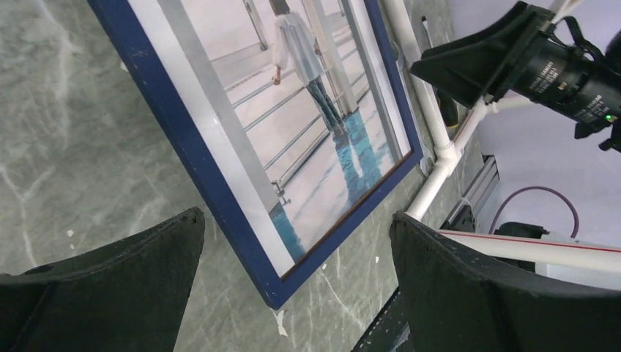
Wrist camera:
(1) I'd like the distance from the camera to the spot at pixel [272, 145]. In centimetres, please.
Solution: Its depth is about 33.0 cm.
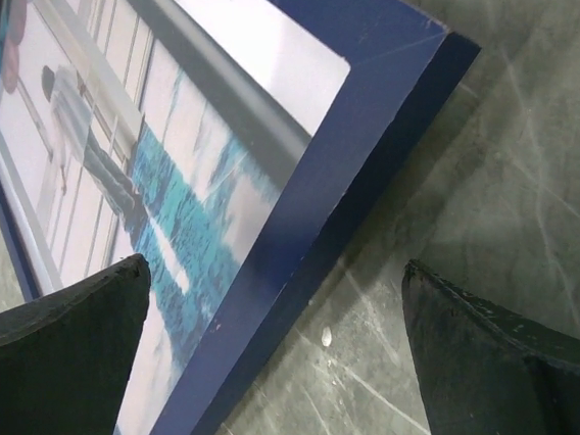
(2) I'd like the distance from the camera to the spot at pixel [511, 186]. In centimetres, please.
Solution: Its depth is about 13.0 cm.
